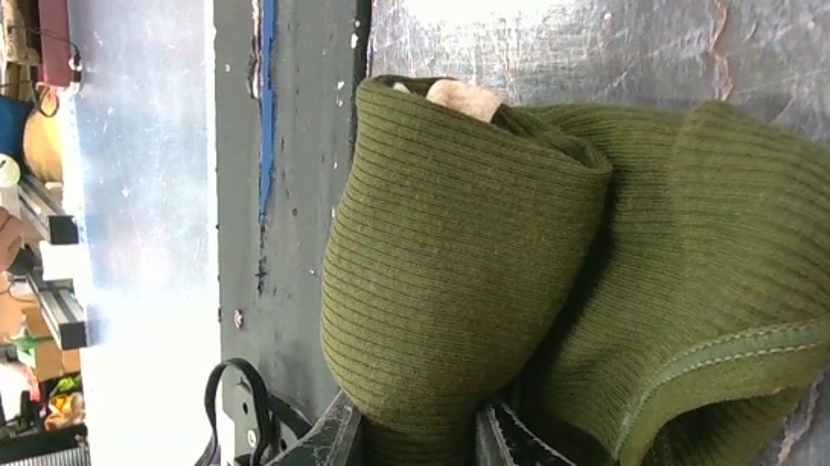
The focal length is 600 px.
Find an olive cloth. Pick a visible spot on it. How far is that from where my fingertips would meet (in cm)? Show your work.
Where the fingertips would meet: pixel (423, 406), depth ≈ 14.9 cm
Olive cloth: pixel (663, 268), depth ≈ 10.0 cm
Ahead = object depth − fingertip depth = 10.0 − 14.9 = -4.9 cm
Right of the fingertips ≈ 4.1 cm
Down from the fingertips ≈ -3.0 cm
Straight-line distance = √(ahead² + right² + down²) = √((-4.9)² + 4.1² + (-3.0)²) = 7.1 cm
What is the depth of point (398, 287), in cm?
11.0
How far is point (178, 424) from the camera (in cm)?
39.3
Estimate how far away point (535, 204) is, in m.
0.103
